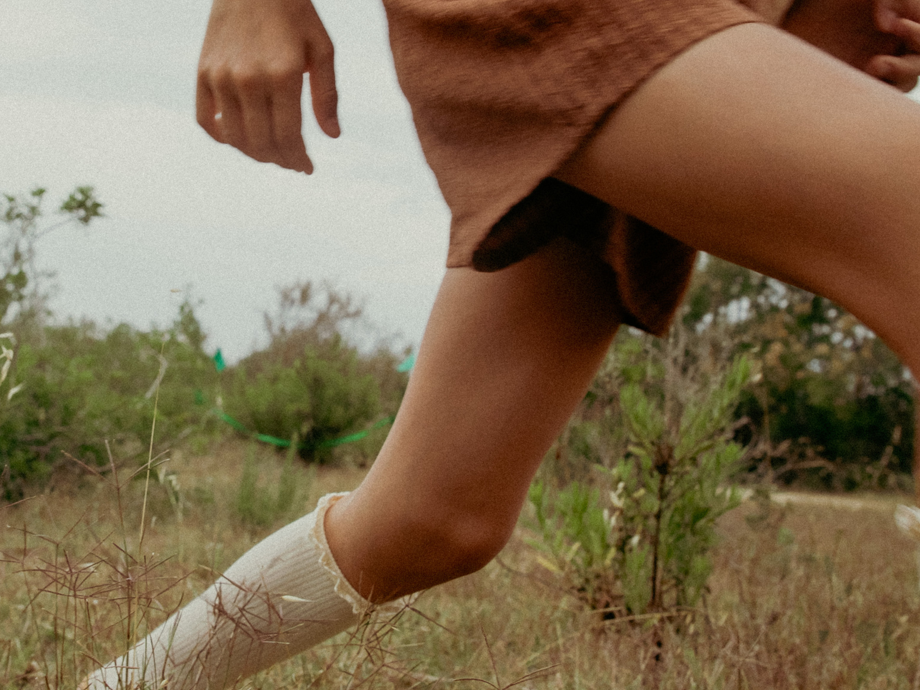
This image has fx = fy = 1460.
How far is the green bush @ column 648, row 478 from me, looking through this camera?
3.99 meters.
How far back from the lens is the spot at pixel column 460, row 368?
1.93 meters.
Tell which is farther away: the spot at pixel column 612, row 12 or the spot at pixel column 575, row 333.
The spot at pixel column 575, row 333.
The green bush @ column 648, row 478 from the spot at pixel column 575, row 333, distance?
2.23 meters.
Estimate how far from the lens the spot at pixel column 632, row 77 is.
1.44 meters.
I want to know how far the spot at pixel column 632, row 77 is from the spot at pixel column 460, row 368.
0.60 meters.
